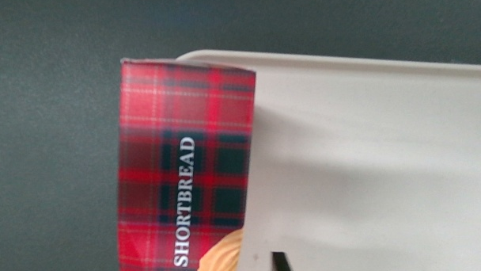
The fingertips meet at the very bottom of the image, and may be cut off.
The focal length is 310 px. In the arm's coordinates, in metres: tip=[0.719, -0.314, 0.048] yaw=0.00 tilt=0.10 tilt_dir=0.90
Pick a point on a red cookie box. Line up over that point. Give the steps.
Red cookie box: at (183, 200)
Going straight down, the gripper lands at: (207, 261)
Error right in the picture ≈ -0.006 m
Error up in the picture ≈ 0.047 m
Picture right, in the arm's axes = (cos(yaw), sin(yaw)) = (cos(0.00), sin(0.00)) = (1.000, 0.000)
Picture up, in the arm's axes = (-sin(yaw), cos(yaw)) = (0.000, 1.000)
Move = error right × picture right + error up × picture up = -0.006 × (1.000, 0.000) + 0.047 × (0.000, 1.000) = (-0.006, 0.047) m
New position = tip + move = (0.719, -0.314) + (-0.006, 0.047) = (0.713, -0.267) m
Length of the move = √((-0.006)² + 0.047²) = 0.047 m
Already lined up (within 0.02 m)? 0.047 ≥ 0.02, so no
